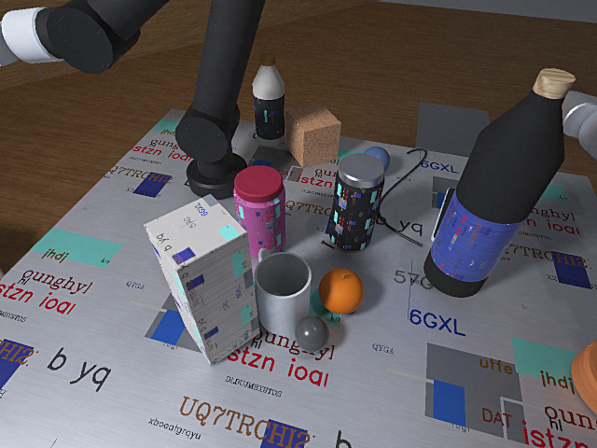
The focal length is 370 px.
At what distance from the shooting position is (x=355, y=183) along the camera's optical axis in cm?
49.9

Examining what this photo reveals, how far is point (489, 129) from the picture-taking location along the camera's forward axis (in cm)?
40.4

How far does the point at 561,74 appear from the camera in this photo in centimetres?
35.2

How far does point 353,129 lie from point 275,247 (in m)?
2.03

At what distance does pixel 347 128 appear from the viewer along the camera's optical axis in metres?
2.46

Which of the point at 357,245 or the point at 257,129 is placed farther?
the point at 257,129

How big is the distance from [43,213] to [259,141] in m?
1.60

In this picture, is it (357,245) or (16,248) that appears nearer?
(357,245)

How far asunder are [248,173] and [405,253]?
28.0cm

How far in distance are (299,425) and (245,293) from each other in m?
0.16

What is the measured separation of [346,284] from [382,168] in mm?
165

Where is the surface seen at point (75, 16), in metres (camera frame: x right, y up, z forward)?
(-0.281, 0.261, 0.469)

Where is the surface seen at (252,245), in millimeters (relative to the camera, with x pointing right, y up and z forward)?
(-69, -32, 561)

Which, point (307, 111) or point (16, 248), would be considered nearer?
point (307, 111)

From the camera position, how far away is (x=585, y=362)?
447 mm

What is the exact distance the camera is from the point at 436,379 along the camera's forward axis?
18.18 inches

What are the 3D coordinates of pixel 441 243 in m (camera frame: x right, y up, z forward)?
(0.196, -0.026, 0.511)

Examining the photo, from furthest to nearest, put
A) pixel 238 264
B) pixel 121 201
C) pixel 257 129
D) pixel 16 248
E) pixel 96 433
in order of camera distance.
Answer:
pixel 16 248 → pixel 257 129 → pixel 121 201 → pixel 96 433 → pixel 238 264

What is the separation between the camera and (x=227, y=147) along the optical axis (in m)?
0.60

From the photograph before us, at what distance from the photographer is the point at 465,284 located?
520 mm

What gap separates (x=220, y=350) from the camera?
457 millimetres

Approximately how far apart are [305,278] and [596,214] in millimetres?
565

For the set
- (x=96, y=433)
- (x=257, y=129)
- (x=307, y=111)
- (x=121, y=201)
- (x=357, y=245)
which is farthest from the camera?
(x=257, y=129)
